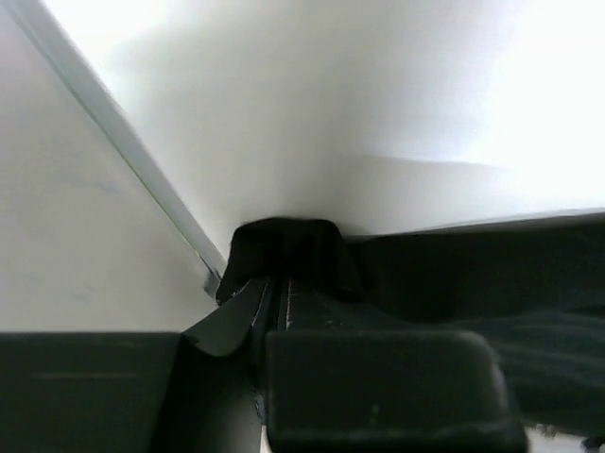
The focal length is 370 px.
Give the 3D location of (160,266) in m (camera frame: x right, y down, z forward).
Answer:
(-0.082, 0.022, 0.225)

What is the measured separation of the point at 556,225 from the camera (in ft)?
0.482

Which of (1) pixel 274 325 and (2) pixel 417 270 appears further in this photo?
(2) pixel 417 270

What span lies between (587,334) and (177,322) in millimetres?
230

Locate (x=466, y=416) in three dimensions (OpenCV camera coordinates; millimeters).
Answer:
(14, 15, 29)

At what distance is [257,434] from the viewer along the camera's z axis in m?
0.077

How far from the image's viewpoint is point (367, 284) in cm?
18.2

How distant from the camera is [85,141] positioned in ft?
0.515

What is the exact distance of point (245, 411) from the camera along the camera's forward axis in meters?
0.062

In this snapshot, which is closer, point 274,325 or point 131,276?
point 274,325

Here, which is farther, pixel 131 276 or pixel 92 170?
pixel 131 276

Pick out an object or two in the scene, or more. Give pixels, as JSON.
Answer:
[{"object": "metal rail", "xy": [143, 170]}, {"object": "cuff", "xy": [285, 247]}]

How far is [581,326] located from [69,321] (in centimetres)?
23.4

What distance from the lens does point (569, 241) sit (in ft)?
0.491

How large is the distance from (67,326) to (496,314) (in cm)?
19.7

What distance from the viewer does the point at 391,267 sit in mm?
176

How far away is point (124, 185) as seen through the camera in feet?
0.612

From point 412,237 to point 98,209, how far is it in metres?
0.145
